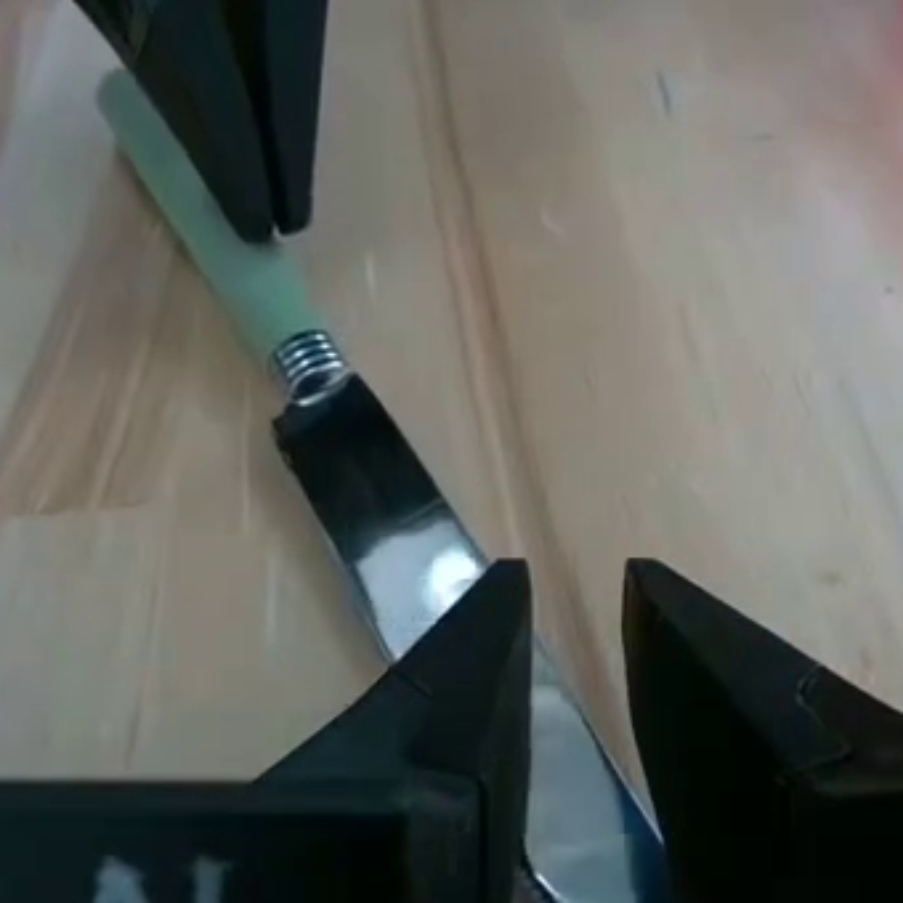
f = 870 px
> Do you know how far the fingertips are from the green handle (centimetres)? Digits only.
9.3
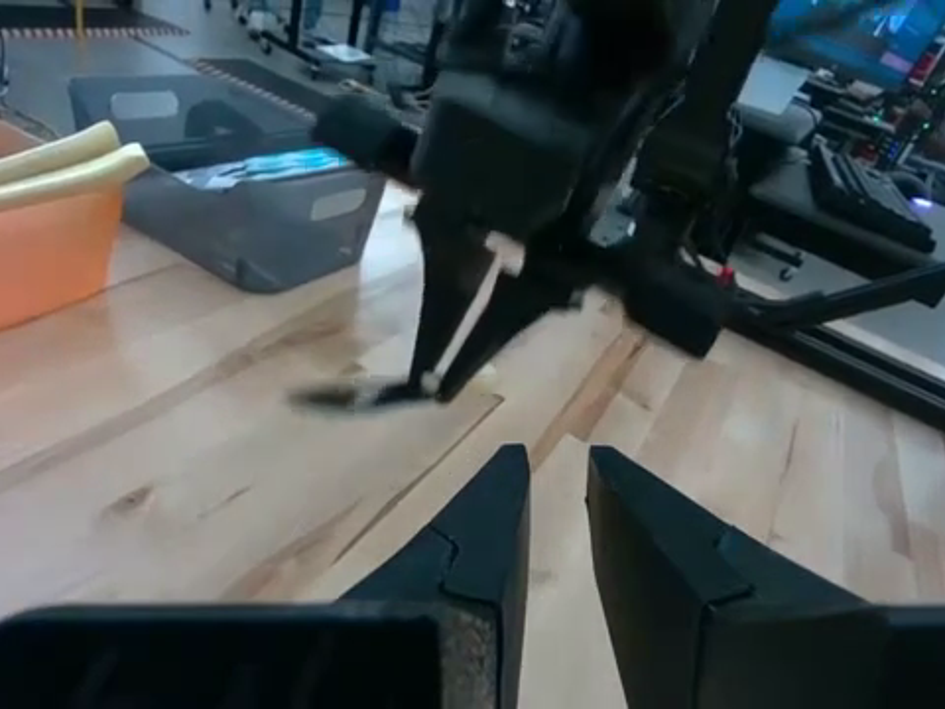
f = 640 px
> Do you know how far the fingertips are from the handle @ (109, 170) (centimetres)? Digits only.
34.2
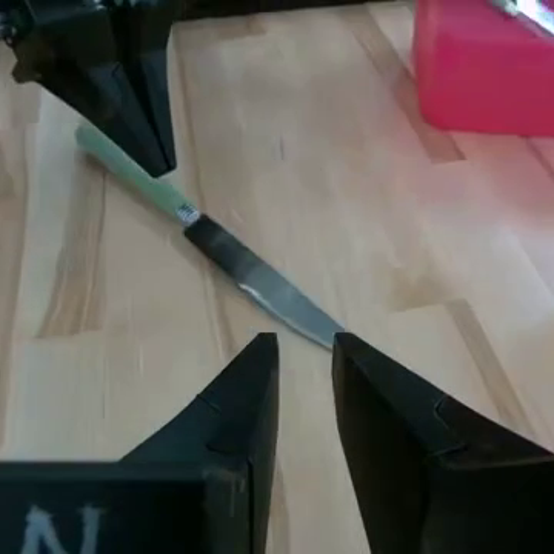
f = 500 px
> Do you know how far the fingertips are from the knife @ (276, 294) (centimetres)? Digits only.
13.8
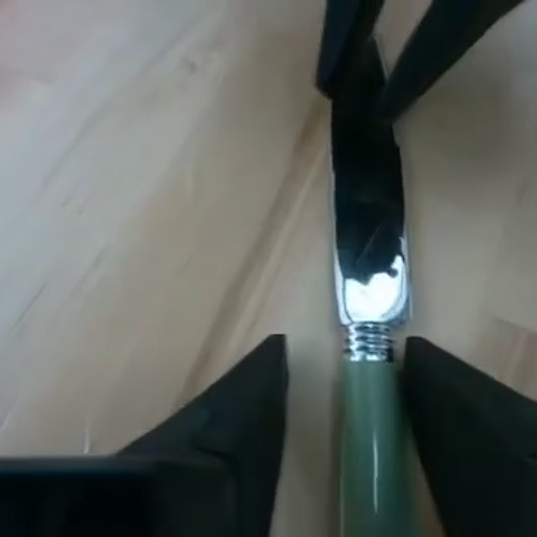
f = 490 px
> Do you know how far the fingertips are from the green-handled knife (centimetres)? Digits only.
2.5
